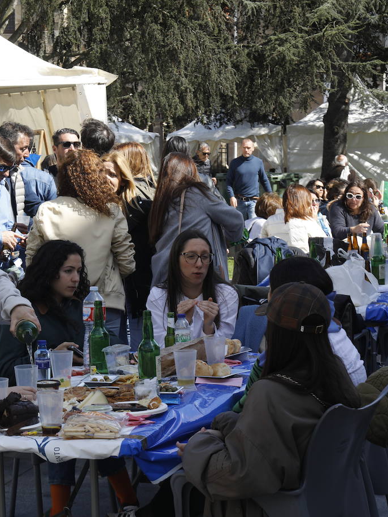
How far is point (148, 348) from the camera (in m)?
3.867
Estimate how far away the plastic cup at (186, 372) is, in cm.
373.8
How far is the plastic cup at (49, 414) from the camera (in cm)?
319.9
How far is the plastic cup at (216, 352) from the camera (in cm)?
400.0
